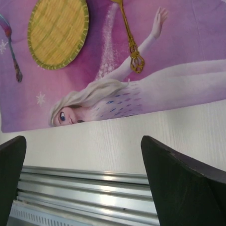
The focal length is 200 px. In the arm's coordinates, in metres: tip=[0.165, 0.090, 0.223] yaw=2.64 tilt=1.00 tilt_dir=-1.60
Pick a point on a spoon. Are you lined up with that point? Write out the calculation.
Spoon: at (127, 31)
Going straight down, the gripper lands at: (157, 121)
Error right in the picture ~ -0.053 m
Error up in the picture ~ 0.159 m
Picture right, in the arm's axes = (cos(yaw), sin(yaw)) = (cos(2.64), sin(2.64)) = (-0.877, 0.481)
Picture up, in the arm's axes = (-sin(yaw), cos(yaw)) = (-0.481, -0.877)
Move = error right * picture right + error up * picture up = -0.053 * (-0.877, 0.481) + 0.159 * (-0.481, -0.877) = (-0.030, -0.165) m
Target = tip + move = (0.165, 0.090) + (-0.030, -0.165) = (0.135, -0.075) m
Distance to move = sqrt((-0.030)**2 + (-0.165)**2) = 0.168 m
Lined up (within 0.02 m)? 0.168 >= 0.02, so no
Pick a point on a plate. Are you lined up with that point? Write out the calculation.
Plate: at (58, 29)
Going straight down, the gripper lands at: (157, 121)
Error right in the picture ~ -0.216 m
Error up in the picture ~ 0.198 m
Picture right, in the arm's axes = (cos(yaw), sin(yaw)) = (cos(2.64), sin(2.64)) = (-0.877, 0.481)
Picture up, in the arm's axes = (-sin(yaw), cos(yaw)) = (-0.481, -0.877)
Move = error right * picture right + error up * picture up = -0.216 * (-0.877, 0.481) + 0.198 * (-0.481, -0.877) = (0.094, -0.278) m
Target = tip + move = (0.165, 0.090) + (0.094, -0.278) = (0.259, -0.188) m
Distance to move = sqrt(0.094**2 + (-0.278)**2) = 0.293 m
Lined up (within 0.02 m)? 0.293 >= 0.02, so no
